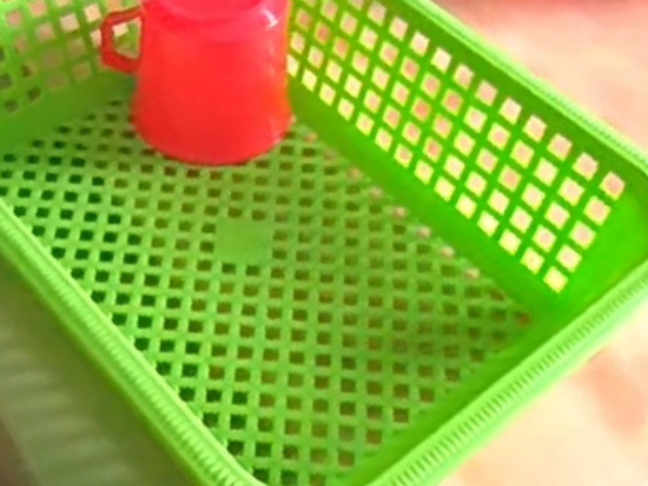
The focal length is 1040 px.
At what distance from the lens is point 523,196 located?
0.449 metres

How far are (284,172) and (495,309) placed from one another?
0.386ft

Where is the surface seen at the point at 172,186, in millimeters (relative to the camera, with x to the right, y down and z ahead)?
(-70, -26, 477)

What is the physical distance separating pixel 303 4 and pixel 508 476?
238 millimetres

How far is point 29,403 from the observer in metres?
0.406

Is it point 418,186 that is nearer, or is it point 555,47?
point 418,186

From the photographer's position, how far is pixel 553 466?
0.416 m

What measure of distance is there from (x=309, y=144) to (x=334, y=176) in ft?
0.077

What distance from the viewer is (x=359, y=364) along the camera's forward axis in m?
0.426

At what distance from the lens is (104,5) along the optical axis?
1.638ft

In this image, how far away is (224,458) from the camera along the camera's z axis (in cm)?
31.3

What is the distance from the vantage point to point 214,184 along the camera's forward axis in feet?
1.574

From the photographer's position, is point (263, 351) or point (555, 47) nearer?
point (263, 351)

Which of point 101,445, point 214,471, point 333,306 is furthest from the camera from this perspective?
point 333,306

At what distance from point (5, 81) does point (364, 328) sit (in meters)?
0.204

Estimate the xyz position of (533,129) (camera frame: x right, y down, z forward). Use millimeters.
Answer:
(86, -47, 436)

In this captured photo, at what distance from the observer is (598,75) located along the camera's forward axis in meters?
0.562

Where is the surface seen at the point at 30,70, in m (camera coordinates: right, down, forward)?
(-0.139, -0.082, 0.486)

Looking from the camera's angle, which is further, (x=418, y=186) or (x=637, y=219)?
(x=418, y=186)

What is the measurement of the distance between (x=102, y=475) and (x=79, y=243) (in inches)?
4.39

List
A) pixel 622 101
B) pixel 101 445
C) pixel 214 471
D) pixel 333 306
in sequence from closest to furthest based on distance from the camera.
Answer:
pixel 214 471 → pixel 101 445 → pixel 333 306 → pixel 622 101

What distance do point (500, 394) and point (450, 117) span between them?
0.533 ft

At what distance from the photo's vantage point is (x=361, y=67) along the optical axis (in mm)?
493
